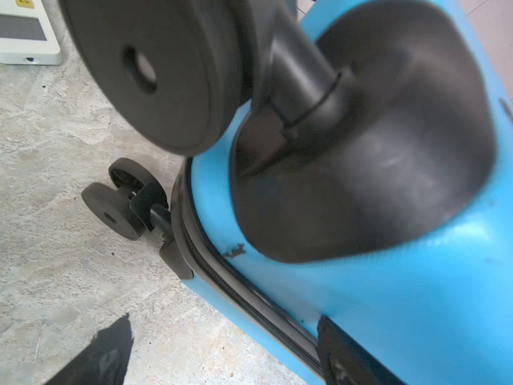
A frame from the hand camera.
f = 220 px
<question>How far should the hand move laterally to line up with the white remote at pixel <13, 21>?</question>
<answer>left: 203 mm</answer>
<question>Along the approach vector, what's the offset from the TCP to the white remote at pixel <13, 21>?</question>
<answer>202 mm</answer>
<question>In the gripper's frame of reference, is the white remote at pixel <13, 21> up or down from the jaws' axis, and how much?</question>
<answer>up: 142 mm</answer>
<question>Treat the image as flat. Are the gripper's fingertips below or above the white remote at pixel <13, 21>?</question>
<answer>below</answer>
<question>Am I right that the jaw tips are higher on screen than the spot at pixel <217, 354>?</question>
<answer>yes</answer>
